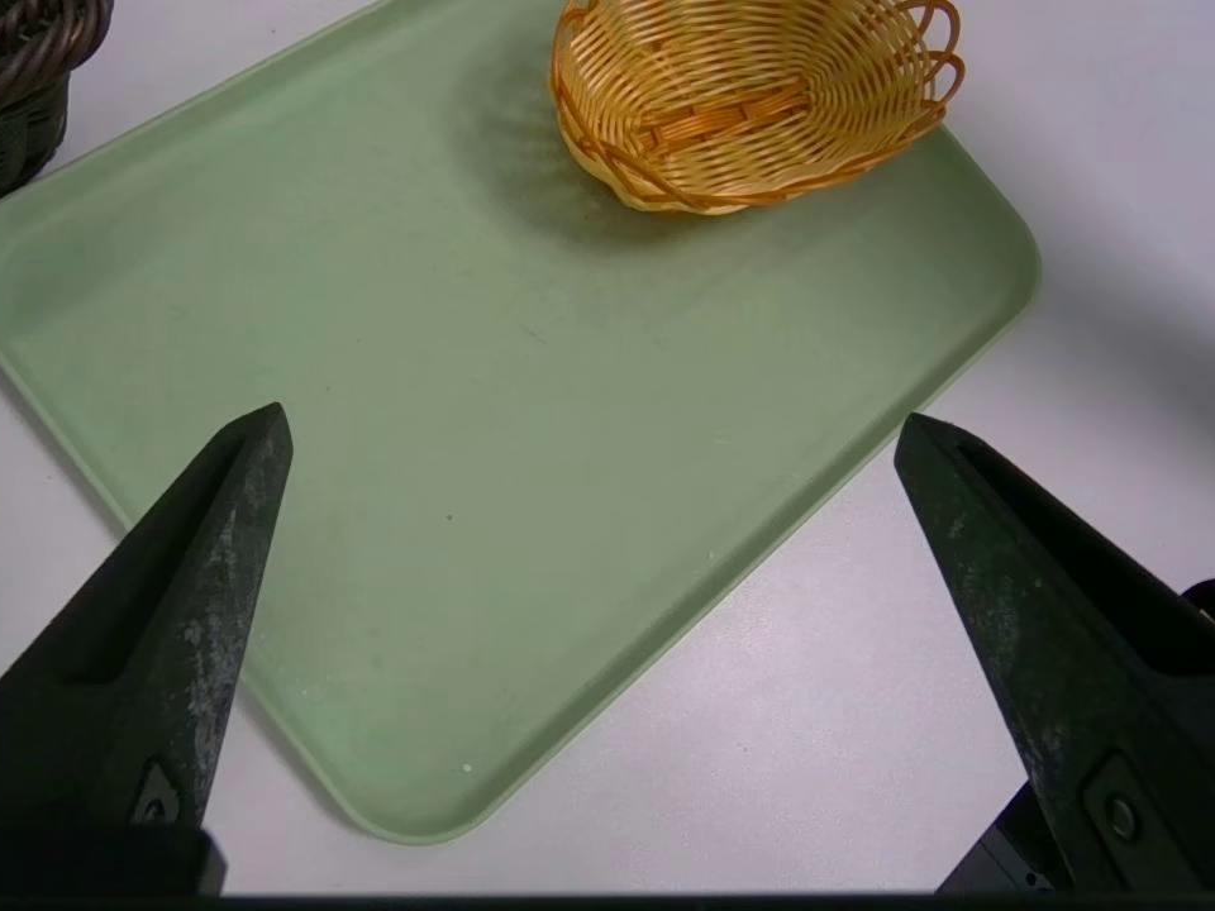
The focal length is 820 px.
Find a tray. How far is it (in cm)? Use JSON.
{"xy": [587, 381], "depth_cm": 32.2}
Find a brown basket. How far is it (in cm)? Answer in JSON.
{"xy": [739, 103], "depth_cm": 34.9}
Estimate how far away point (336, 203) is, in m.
0.317
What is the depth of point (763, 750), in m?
0.307
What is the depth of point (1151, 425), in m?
0.378
